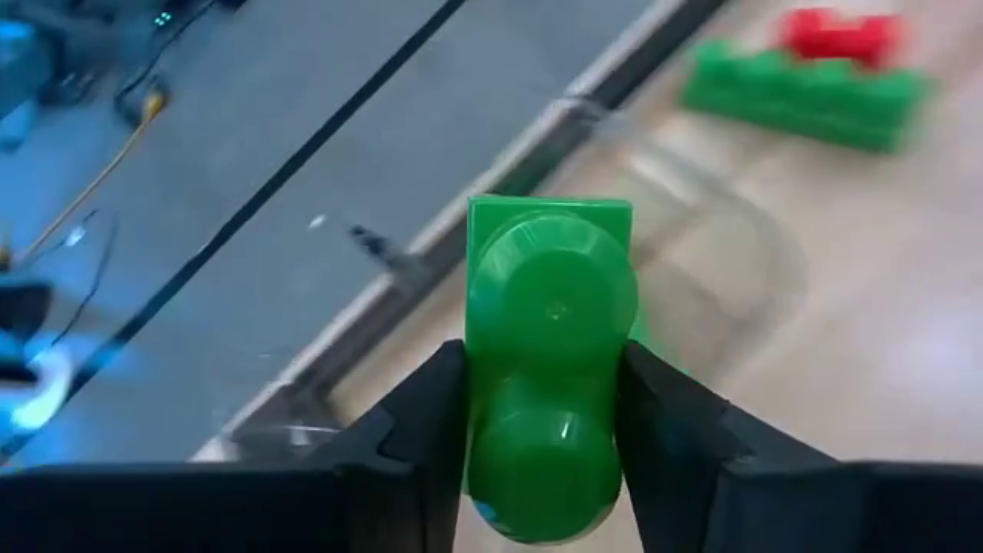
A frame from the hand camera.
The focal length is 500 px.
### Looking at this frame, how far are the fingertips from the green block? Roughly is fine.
2 cm

